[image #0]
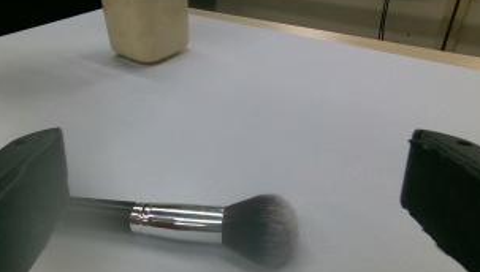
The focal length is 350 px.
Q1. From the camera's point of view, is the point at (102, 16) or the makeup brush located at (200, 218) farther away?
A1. For the makeup brush located at (200, 218) versus the point at (102, 16), the deeper object is the point at (102, 16).

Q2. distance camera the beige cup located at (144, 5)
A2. The beige cup located at (144, 5) sits 35.4 cm from the camera.

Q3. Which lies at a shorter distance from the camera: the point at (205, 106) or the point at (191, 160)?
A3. The nearer to the camera, of the point at (205, 106) and the point at (191, 160), is the point at (191, 160).

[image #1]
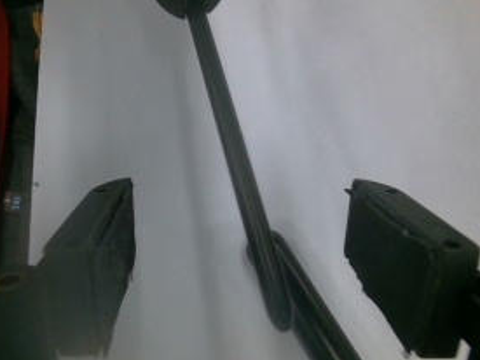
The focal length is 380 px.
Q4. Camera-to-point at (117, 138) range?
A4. The camera sees the point at (117, 138) at a depth of 17.0 cm.

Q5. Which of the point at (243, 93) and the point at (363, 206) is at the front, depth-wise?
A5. Looking at the point at (243, 93) and the point at (363, 206), the camera sits closer to the point at (363, 206).

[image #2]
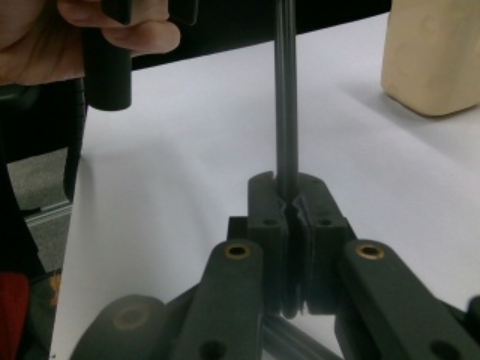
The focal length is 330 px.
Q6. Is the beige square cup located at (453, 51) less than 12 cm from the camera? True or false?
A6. False

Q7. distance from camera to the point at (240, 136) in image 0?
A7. Seen from the camera, the point at (240, 136) in image 0 lies at a depth of 27.6 cm.

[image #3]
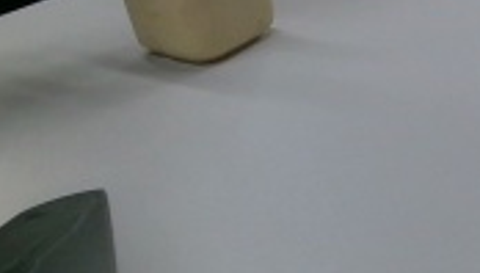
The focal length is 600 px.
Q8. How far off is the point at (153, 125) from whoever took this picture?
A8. The image puts the point at (153, 125) at a depth of 35.6 cm.

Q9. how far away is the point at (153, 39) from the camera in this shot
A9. Measured from the camera, the point at (153, 39) is 43.3 cm away.

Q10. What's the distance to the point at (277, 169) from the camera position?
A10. Measured from the camera, the point at (277, 169) is 28.8 cm away.

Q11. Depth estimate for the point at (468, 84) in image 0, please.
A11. The point at (468, 84) in image 0 appears at a camera distance of 34.8 cm.

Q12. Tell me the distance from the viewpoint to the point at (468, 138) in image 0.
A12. The point at (468, 138) in image 0 sits 27.5 cm from the camera.

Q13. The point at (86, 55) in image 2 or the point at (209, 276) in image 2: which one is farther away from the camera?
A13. Comparing how far the point at (86, 55) in image 2 and the point at (209, 276) in image 2 are from the camera, the farther is the point at (86, 55) in image 2.

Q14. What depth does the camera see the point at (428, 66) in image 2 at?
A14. Looking through the camera, the point at (428, 66) in image 2 is about 25.4 cm away.

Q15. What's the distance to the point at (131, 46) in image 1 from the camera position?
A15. Relative to the camera, the point at (131, 46) in image 1 sits at a depth of 17.6 cm.

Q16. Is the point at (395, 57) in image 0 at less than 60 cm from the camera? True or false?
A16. True

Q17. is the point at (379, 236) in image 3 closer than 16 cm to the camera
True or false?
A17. False

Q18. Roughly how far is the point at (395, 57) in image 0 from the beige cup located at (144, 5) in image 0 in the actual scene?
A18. As the crow flies, the point at (395, 57) in image 0 to the beige cup located at (144, 5) in image 0 is 28.7 cm.

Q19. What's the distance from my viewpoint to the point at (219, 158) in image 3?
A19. Relative to the camera, the point at (219, 158) in image 3 sits at a depth of 30.8 cm.

